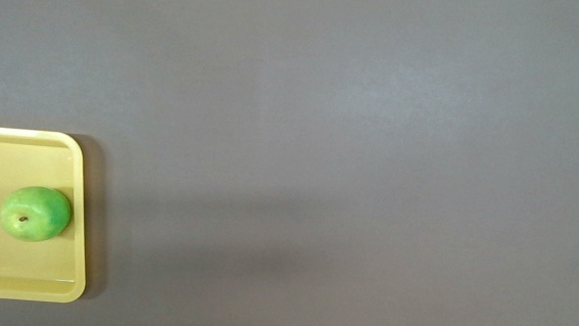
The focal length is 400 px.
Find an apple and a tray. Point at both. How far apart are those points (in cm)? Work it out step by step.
Apple: pixel (35, 214), depth ≈ 54.8 cm
Tray: pixel (46, 270), depth ≈ 63.1 cm
Offset in the image plane ≈ 10.2 cm
Depth offset = 63.1 - 54.8 = 8.3 cm
Straight-line distance = √(offset in the image plane² + depth offset²) = √(10.2² + 8.3²) = 13.2 cm
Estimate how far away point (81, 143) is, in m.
0.60
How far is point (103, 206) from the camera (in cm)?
61.7
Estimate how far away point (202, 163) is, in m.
0.60
